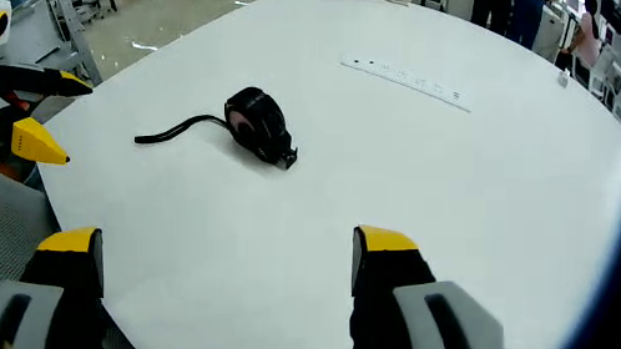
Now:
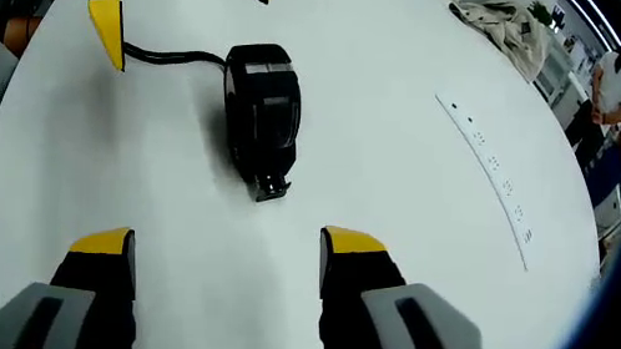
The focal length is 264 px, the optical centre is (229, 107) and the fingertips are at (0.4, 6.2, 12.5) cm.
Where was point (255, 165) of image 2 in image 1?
[275, 151]
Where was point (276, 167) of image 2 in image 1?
[285, 146]
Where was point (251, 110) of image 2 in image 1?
[262, 124]
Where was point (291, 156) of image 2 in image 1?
[288, 136]
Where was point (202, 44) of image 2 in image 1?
[186, 113]
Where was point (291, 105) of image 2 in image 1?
[275, 112]
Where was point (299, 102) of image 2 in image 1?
[279, 107]
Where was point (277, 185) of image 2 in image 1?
[290, 154]
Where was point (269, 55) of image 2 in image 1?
[251, 93]
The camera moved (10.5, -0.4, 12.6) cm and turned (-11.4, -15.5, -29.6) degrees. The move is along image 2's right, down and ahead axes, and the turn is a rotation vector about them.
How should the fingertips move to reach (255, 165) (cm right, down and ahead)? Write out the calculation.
In image 1: (275, 151)
Lens distortion: small
Corrected for the turn = (275, 151) rotated by (11.4, 15.5, 29.6) degrees = (332, 138)
Parallax in x = 332 - 255 = 77 px
Pixels from centre = 332 - 229 = 103 px
Depth = (focal length × move right - pixels from centre × move ahead) / parallax = (264 × 10.5 - 103 × 12.6) / 77 = (2772 - 1297.8) / 77 = 1474.2 / 77 = 19.1 cm
Right of the camera = (x - centre x) × depth / focal length = (255 - 229) × 19.1 / 264 = 1.9 cm
Down from the camera = (y - centre y) × depth / focal length = (165 - 107) × 19.1 / 264 = 4.2 cm
From the fingertips = (right, down, depth) - fingertips = (1.9, 4.2, 19.1) - (0.4, 6.2, 12.5) = (1.5, -2.0, 6.6) cm
Would the fingertips close on that exact spot? no
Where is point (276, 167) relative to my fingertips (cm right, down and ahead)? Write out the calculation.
In image 1: (285, 146)
Lens distortion: small
Corrected for the turn = (285, 146) rotated by (11.4, 15.5, 29.6) degrees = (345, 139)
Parallax in x = 345 - 276 = 69 px
Pixels from centre = 345 - 229 = 116 px
Depth = (focal length × move right - pixels from centre × move ahead) / parallax = (264 × 10.5 - 116 × 12.6) / 69 = (2772 - 1461.6) / 69 = 1310.4 / 69 = 19.0 cm
Right of the camera ≈ 3.5 cm
Down from the camera ≈ 4.5 cm
From the fingertips = (right, down, depth) - fingertips = (3.5, 4.5, 19.0) - (0.4, 6.2, 12.5) = (3.1, -1.7, 6.5) cm
Would the fingertips close on that exact spot? no
